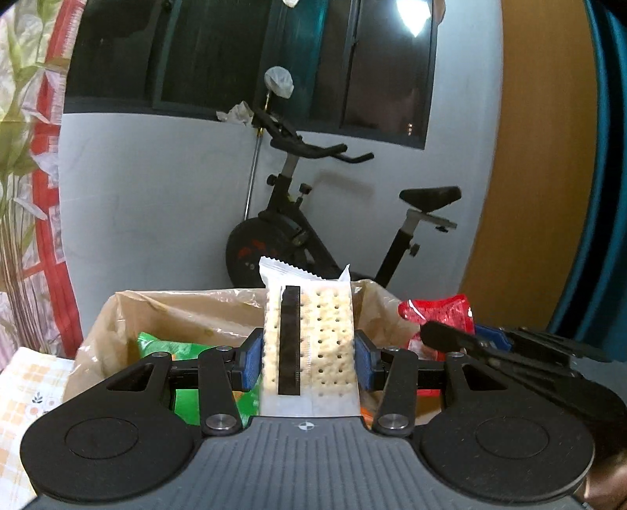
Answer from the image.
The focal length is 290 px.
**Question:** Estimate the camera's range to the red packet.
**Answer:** Roughly 18.9cm

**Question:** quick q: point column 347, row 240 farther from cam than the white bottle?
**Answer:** White bottle not visible

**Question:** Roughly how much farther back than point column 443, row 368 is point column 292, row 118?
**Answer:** Roughly 148.7cm

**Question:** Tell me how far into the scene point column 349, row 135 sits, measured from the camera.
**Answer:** Roughly 138.5cm

